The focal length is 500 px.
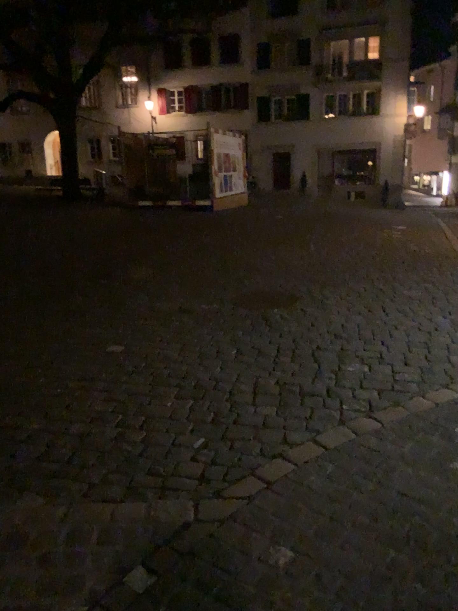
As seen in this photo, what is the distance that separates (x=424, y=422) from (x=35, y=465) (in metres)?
2.02

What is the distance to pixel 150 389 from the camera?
3305 mm

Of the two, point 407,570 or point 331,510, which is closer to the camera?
point 407,570

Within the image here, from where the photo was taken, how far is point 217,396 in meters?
3.19

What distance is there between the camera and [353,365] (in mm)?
3488

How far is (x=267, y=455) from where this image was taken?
8.28 feet

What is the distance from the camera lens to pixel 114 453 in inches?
102

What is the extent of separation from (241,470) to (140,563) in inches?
27.4

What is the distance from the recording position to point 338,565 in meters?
1.79

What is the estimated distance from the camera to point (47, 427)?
2.87 meters

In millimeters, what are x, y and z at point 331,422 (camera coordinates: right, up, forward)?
(573, -684, 2791)

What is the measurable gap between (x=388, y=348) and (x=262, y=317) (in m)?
1.26

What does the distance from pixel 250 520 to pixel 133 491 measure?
573 mm

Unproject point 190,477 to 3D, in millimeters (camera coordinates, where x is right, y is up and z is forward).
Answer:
(-176, -844, 2385)

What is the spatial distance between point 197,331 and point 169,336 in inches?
10.0

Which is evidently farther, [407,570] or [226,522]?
[226,522]

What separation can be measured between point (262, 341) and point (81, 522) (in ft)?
7.31

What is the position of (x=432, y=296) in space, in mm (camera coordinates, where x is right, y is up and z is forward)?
(1983, 27, 4910)

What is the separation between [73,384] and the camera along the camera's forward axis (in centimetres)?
339

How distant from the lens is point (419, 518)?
200cm
